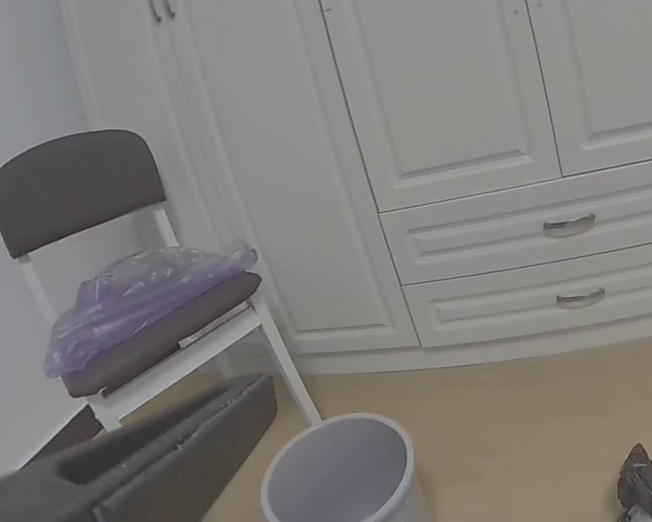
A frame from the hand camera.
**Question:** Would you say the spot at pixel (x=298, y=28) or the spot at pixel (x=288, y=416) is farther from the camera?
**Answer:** The spot at pixel (x=288, y=416)

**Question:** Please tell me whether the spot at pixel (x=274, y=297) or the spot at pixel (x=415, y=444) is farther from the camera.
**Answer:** The spot at pixel (x=274, y=297)

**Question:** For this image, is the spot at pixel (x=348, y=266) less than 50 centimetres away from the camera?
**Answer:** No

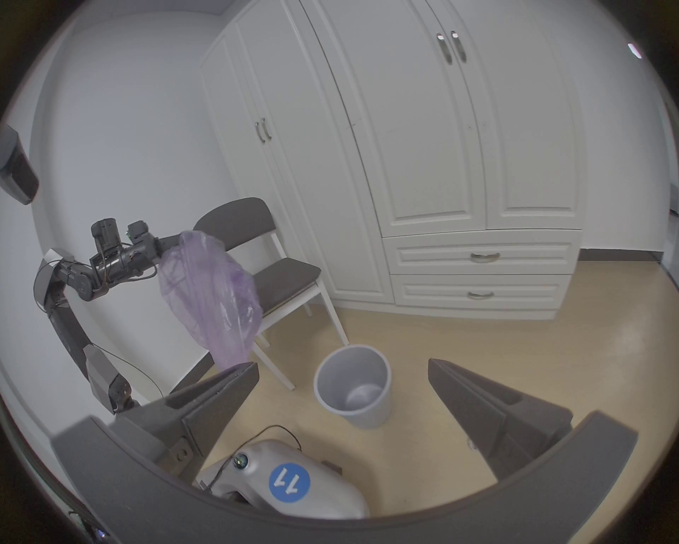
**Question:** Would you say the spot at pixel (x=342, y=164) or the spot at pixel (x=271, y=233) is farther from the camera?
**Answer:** The spot at pixel (x=271, y=233)

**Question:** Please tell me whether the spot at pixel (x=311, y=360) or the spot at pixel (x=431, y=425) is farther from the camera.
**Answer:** The spot at pixel (x=311, y=360)

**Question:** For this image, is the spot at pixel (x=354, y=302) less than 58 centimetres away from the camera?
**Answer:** No

